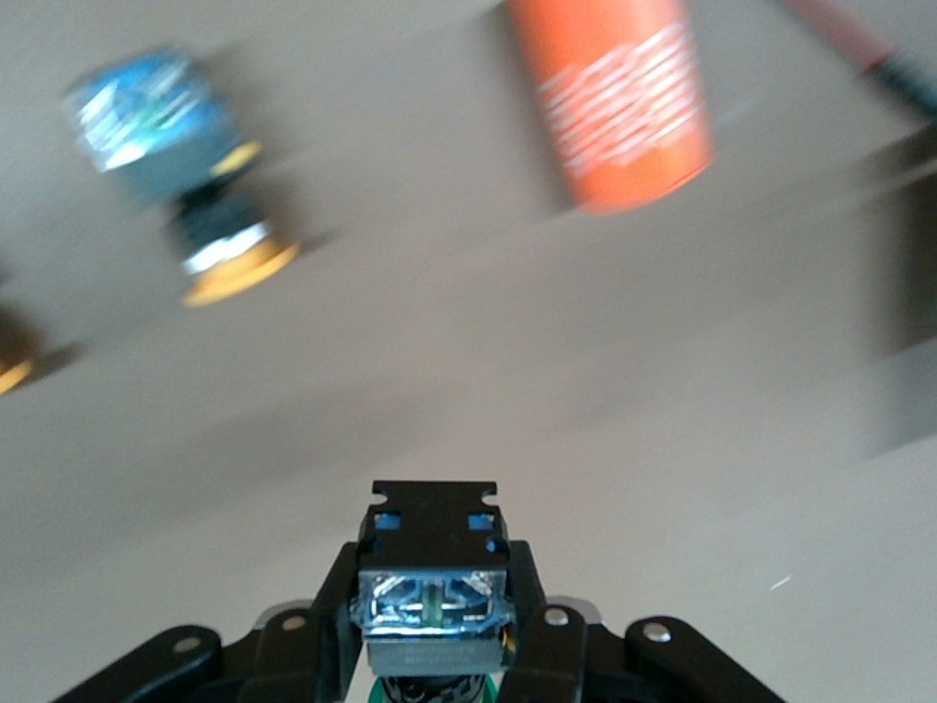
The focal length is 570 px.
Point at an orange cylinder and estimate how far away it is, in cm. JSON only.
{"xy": [612, 62], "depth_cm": 18.4}
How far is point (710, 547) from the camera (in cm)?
35.3
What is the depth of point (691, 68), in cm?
22.6
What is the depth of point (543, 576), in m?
0.340
